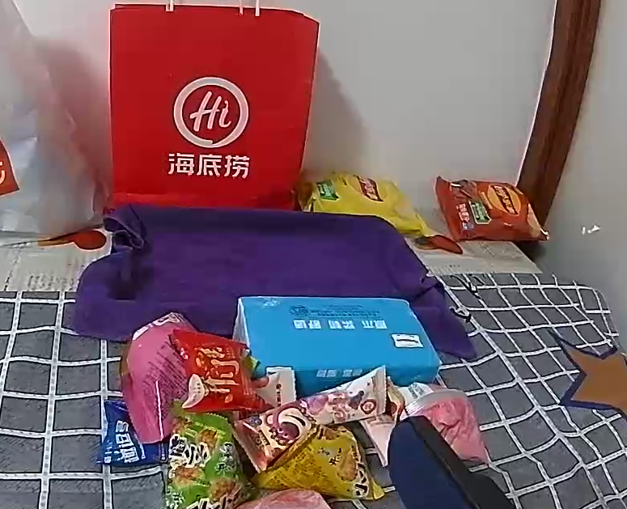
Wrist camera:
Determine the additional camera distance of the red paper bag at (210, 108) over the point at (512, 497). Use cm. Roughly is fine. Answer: about 20 centimeters
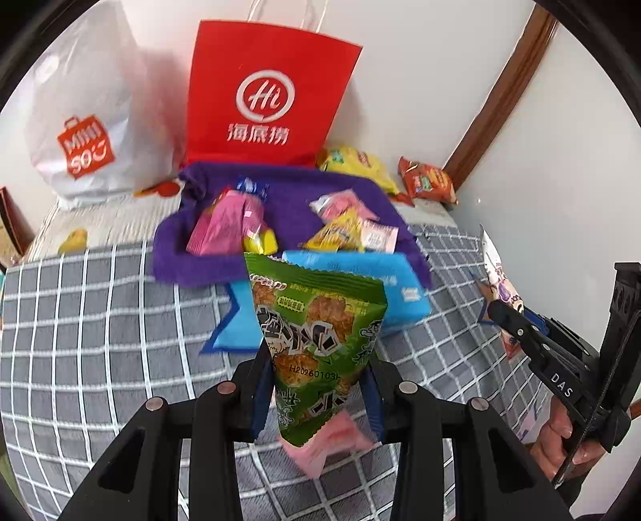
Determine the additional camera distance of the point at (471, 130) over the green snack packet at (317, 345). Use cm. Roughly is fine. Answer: about 41 centimeters
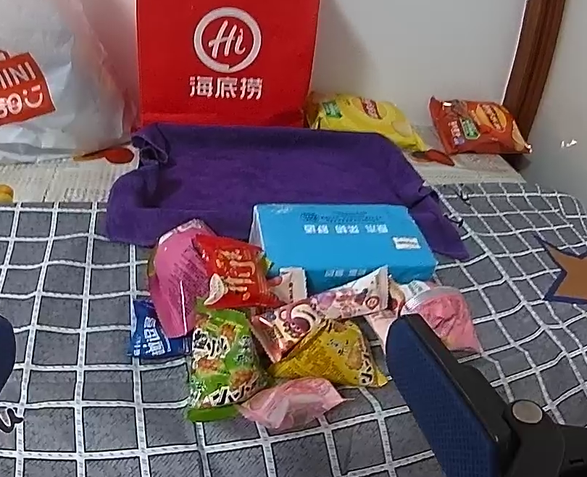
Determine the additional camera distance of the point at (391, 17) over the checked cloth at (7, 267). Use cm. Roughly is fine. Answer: about 29 centimeters
